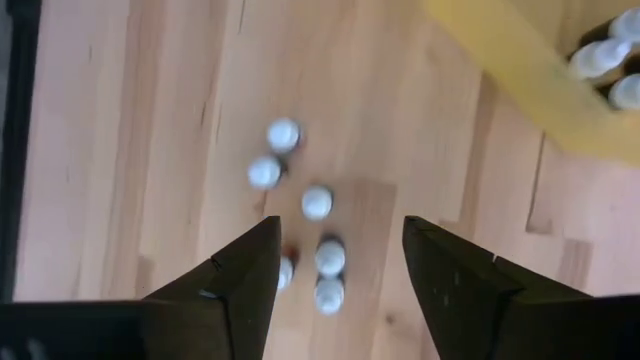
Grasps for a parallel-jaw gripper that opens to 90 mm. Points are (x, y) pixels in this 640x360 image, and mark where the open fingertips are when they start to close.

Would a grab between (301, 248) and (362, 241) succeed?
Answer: Yes

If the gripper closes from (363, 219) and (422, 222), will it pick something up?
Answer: No

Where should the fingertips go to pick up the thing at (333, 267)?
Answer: [[303, 249], [360, 247]]

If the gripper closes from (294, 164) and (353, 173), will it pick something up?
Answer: No

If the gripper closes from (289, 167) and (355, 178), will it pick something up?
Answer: No

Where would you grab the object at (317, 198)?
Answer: [[297, 181], [343, 218]]

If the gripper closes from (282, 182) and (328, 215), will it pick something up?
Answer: No

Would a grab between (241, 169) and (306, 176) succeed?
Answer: Yes

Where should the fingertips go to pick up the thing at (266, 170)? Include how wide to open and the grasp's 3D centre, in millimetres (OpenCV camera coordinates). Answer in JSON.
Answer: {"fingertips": [[247, 168], [300, 177]], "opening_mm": 35, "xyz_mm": [-29, -5, 212]}

